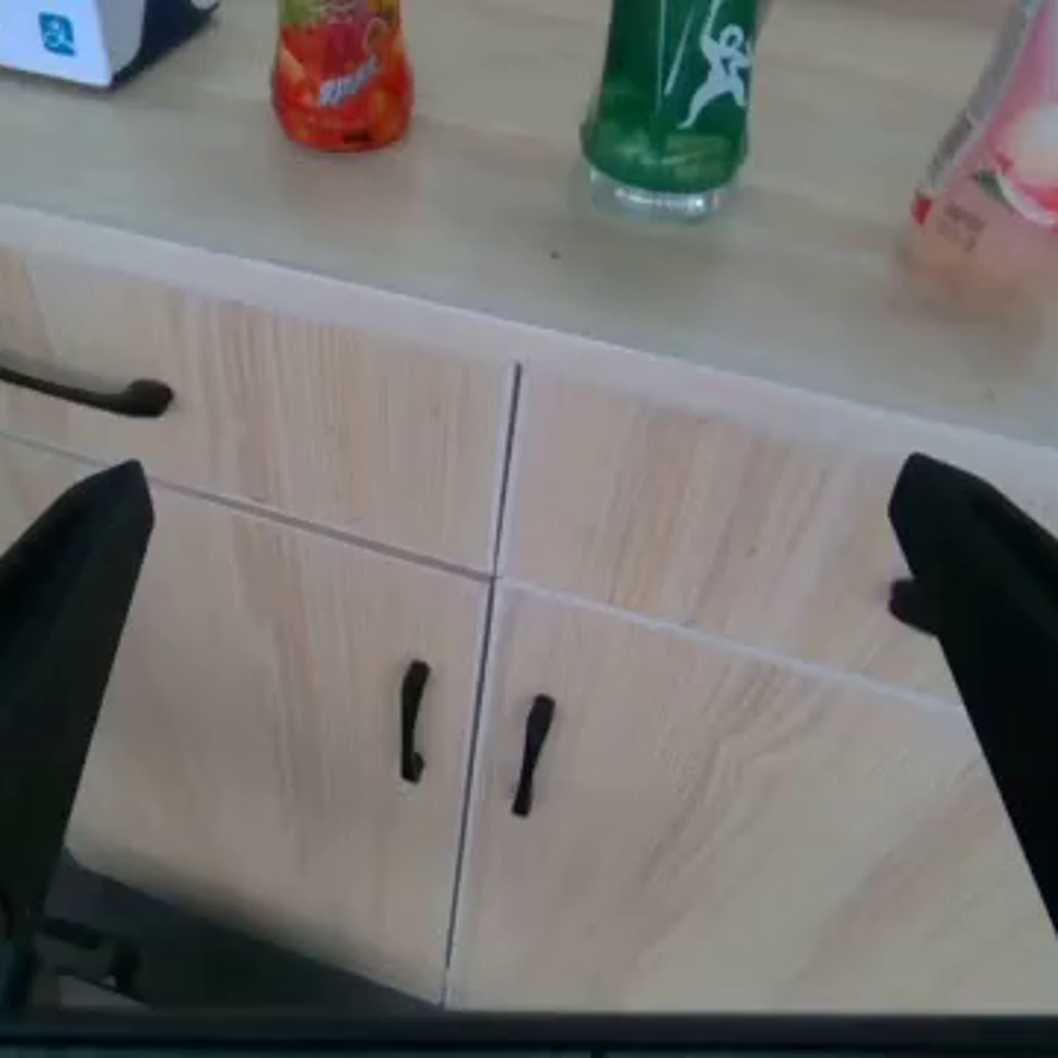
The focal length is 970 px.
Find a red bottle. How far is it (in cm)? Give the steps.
Pixel: (339, 72)
Edge pixels: (271, 76), (412, 76)
Size in the image = 412 − 271 = 141 px
Physical size ≈ 6.2 cm
Depth = focal length × physical size ÷ size in the image = 970 × 6.2 ÷ 141 = 42.7 cm
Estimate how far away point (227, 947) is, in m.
1.144
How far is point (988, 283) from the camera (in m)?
0.367
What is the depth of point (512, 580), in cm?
46.9
